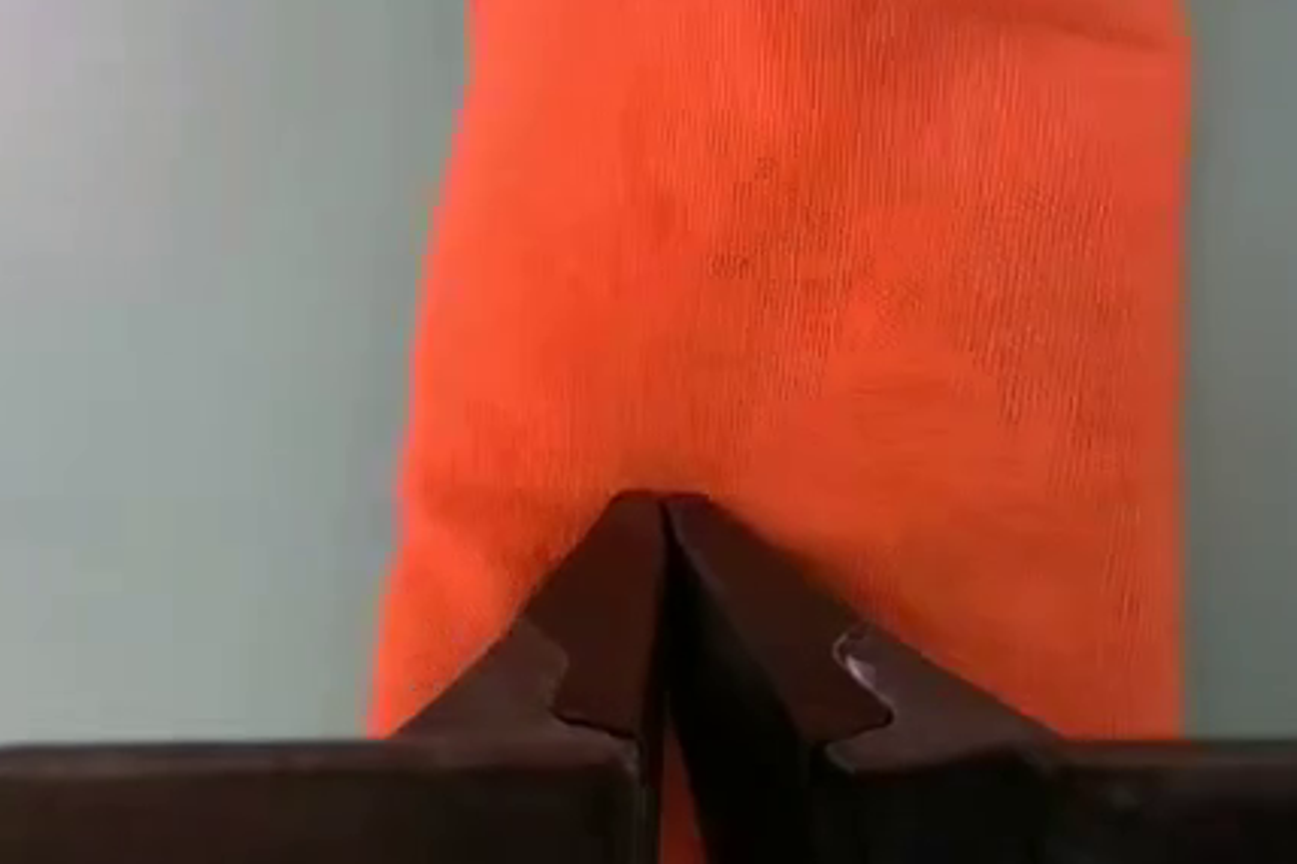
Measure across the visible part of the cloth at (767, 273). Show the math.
True size: about 8.6 cm
Endpoints: (429, 271), (1177, 277)
Apparent size = sqrt((1177 - 429)^2 + (277 - 271)^2) = 748 px
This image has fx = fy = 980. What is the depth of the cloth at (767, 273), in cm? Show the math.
Distance = focal length * true size / apparent size = 980 * 8.6 / 748 = 11.3 cm
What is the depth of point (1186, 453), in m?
0.10
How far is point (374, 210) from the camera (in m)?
0.16
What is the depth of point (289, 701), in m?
0.14
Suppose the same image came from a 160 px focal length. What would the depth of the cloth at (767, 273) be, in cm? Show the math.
Distance = focal length * true size / apparent size = 160 * 8.6 / 748 = 1.8 cm
